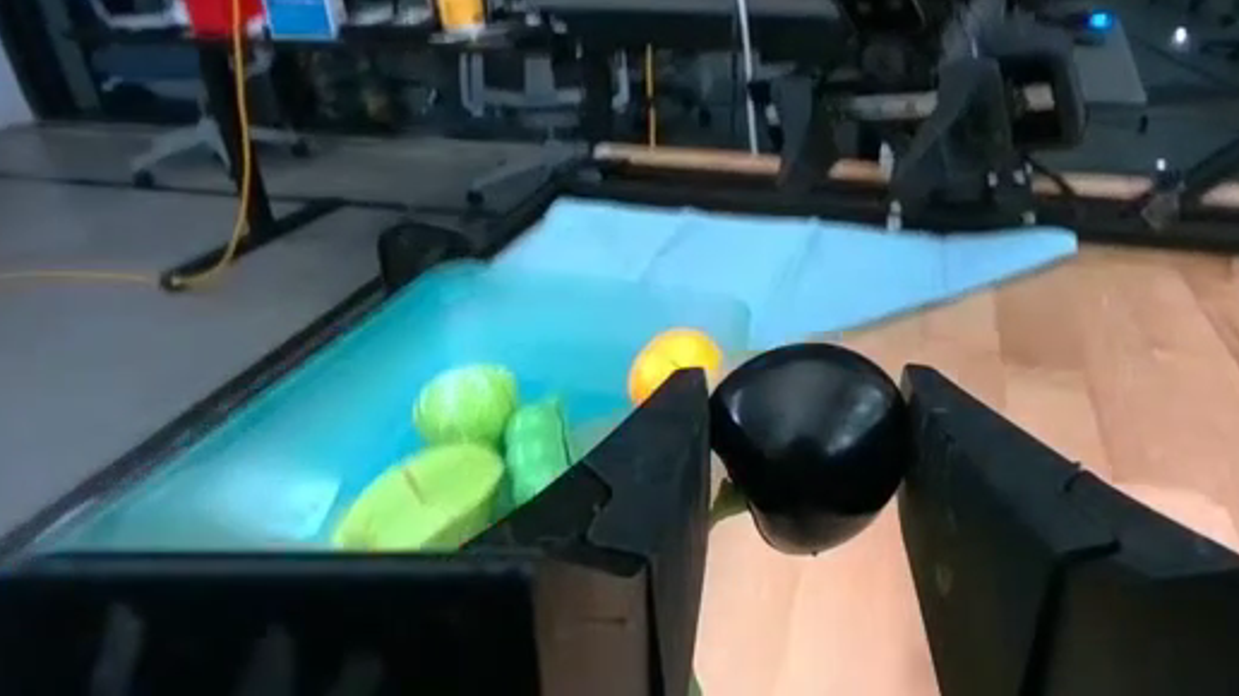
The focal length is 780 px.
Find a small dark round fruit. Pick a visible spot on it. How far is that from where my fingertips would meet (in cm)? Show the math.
Where the fingertips would meet: pixel (807, 407), depth ≈ 11.0 cm
Small dark round fruit: pixel (810, 416), depth ≈ 8.9 cm
Forward = object depth - fingertip depth = 8.9 - 11.0 = -2.1 cm
Right of the fingertips ≈ -0.2 cm
Down from the fingertips ≈ -0.3 cm
Straight-line distance = sqrt(forward^2 + right^2 + down^2) = sqrt((-2.1)^2 + (-0.2)^2 + (-0.3)^2) = 2.1 cm
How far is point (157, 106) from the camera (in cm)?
357.9
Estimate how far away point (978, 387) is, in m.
0.451
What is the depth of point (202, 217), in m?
2.869
